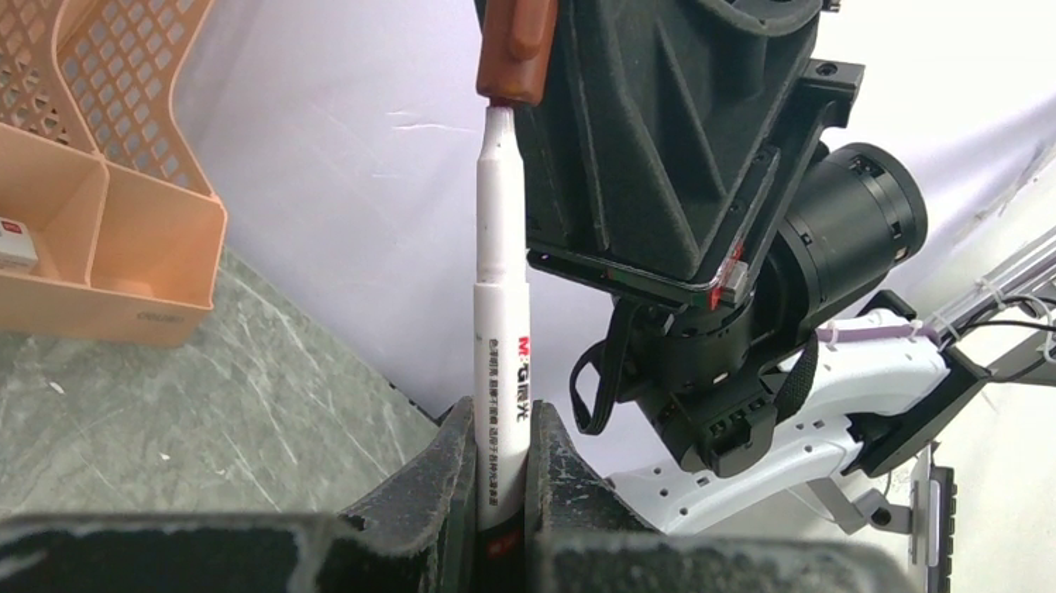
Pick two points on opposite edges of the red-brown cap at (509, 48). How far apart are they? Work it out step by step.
True span ≈ 1.1 cm
Endpoints: (482, 45), (550, 53)
Apparent span = sqrt((550 - 482)^2 + (53 - 45)^2) = 68 px
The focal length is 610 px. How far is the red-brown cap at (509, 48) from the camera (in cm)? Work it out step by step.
Depth = focal length * true span / apparent span = 610 * 1.1 / 68 = 9.9 cm
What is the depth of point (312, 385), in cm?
52.6
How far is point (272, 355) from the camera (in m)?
0.510
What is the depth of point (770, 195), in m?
0.175
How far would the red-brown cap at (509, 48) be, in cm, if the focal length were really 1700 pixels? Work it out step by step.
Depth = focal length * true span / apparent span = 1700 * 1.1 / 68 = 27.5 cm
